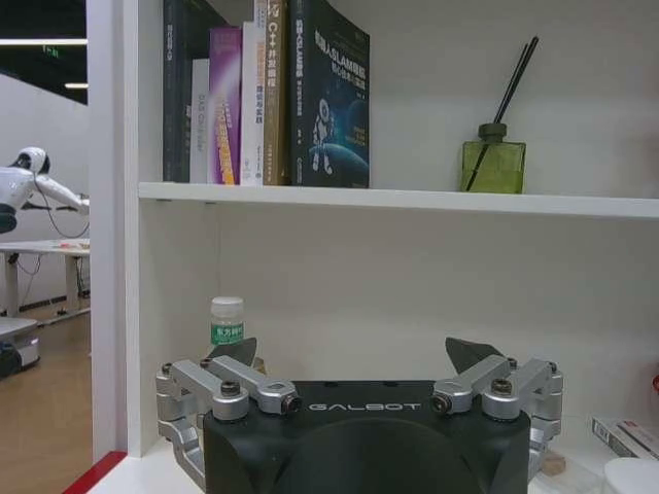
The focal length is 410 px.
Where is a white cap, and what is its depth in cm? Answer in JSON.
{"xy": [628, 475], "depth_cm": 35.4}
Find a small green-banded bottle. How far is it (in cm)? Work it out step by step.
Pixel: (499, 172)
Endpoints: (462, 156), (524, 160)
Apparent size = √((524 − 462)² + (160 − 156)²) = 62 px
Actual size ≈ 8.8 cm
Distance = focal length × actual size ÷ apparent size = 410 × 8.8 ÷ 62 = 58.2 cm
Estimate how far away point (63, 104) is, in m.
3.857
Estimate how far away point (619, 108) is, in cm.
60.6
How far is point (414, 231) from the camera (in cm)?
66.6
